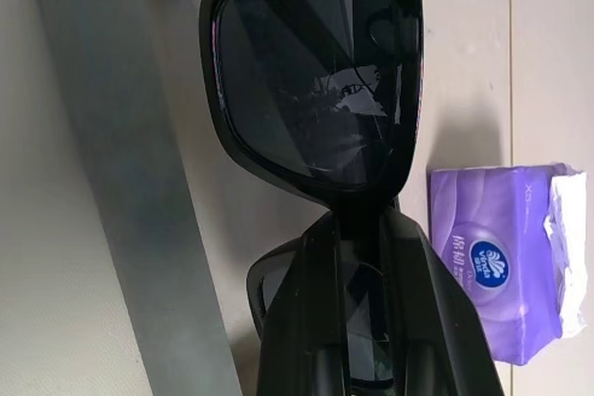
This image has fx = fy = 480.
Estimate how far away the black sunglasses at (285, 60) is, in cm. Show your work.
Real size ≈ 5.2 cm
Opposite edges: (202, 60), (420, 60)
Size in the image = 420 − 202 = 218 px
Depth = focal length × real size / size in the image = 480 × 5.2 / 218 = 11.4 cm
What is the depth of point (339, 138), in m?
0.113
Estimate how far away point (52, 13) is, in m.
0.149
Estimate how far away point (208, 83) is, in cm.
11.7
